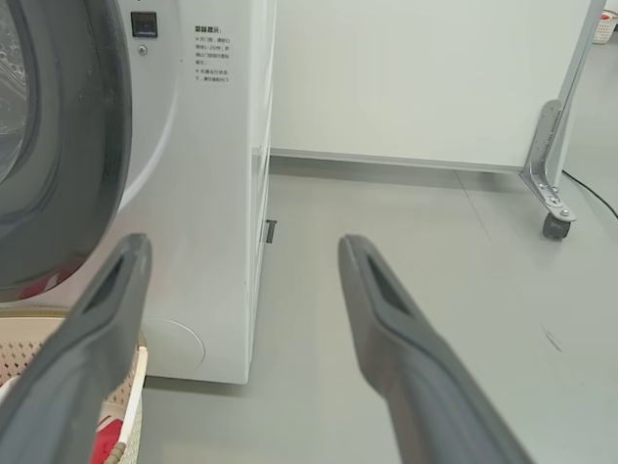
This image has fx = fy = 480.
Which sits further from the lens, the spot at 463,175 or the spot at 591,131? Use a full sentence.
Between the spot at 591,131 and the spot at 463,175, the object deeper in the scene is the spot at 591,131.

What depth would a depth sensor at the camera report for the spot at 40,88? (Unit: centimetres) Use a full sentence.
The camera is separated from the spot at 40,88 by 28.3 centimetres.

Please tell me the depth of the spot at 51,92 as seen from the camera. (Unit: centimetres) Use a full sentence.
The photo places the spot at 51,92 at a depth of 27.9 centimetres.

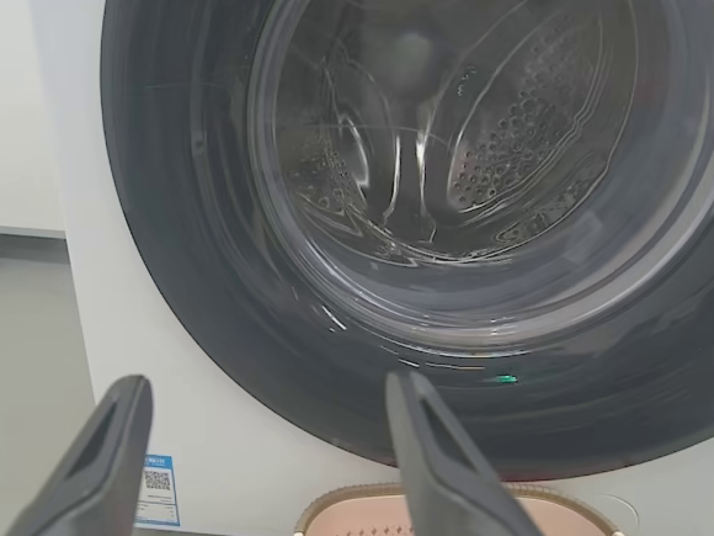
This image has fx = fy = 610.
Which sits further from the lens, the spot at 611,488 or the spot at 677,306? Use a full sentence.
Between the spot at 677,306 and the spot at 611,488, the object deeper in the scene is the spot at 611,488.

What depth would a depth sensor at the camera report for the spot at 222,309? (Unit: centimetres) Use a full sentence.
The camera is separated from the spot at 222,309 by 42.8 centimetres.

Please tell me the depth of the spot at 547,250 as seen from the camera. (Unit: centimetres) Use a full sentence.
The photo places the spot at 547,250 at a depth of 46.6 centimetres.

